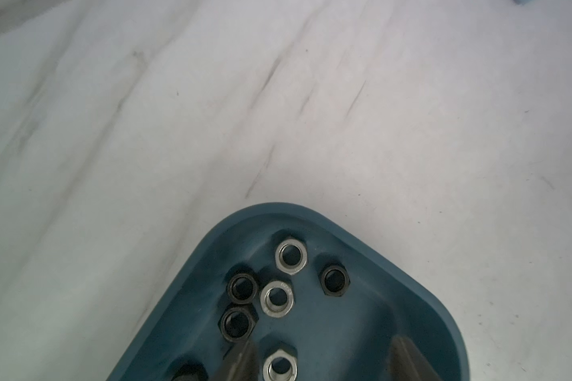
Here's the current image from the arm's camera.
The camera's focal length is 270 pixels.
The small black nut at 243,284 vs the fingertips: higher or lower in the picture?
Higher
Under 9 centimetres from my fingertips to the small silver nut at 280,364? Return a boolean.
False
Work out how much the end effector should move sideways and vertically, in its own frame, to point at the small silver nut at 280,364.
2.6 centimetres to the left / 10.2 centimetres down
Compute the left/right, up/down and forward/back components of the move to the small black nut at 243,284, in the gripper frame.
5.2 centimetres to the left / 5.2 centimetres down / 8.4 centimetres forward
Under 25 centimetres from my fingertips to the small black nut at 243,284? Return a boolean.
True
